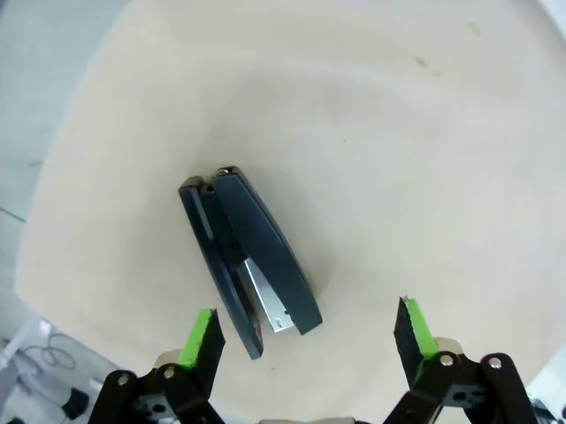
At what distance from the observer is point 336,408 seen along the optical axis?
26.4 cm

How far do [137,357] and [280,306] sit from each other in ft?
0.441

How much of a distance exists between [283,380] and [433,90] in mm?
248

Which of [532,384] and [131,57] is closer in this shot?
[131,57]

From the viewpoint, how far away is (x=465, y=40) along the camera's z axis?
17.2cm

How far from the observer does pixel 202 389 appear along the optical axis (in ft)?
0.320

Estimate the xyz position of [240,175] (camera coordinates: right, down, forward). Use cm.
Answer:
(-2.3, -2.2, 16.8)

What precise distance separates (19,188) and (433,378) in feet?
0.861

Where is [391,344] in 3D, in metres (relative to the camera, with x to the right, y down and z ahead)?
(0.090, 0.106, 0.244)

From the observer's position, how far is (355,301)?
0.740 ft

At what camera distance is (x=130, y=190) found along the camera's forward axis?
185 millimetres

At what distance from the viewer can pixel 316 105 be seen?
7.11 inches

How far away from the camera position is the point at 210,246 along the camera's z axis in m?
0.171

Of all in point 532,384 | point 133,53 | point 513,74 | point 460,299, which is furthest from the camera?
point 532,384

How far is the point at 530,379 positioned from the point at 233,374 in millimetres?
396

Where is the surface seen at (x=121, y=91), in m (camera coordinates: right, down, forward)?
(-0.097, -0.075, 0.166)

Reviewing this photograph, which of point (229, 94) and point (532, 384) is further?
point (532, 384)

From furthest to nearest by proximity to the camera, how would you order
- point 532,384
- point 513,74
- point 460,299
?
point 532,384
point 460,299
point 513,74

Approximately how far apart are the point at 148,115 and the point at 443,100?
187 mm

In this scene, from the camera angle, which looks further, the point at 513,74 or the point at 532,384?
the point at 532,384

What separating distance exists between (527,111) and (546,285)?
185 millimetres

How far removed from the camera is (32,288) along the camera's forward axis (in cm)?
20.0

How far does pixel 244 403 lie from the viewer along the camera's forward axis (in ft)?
0.823
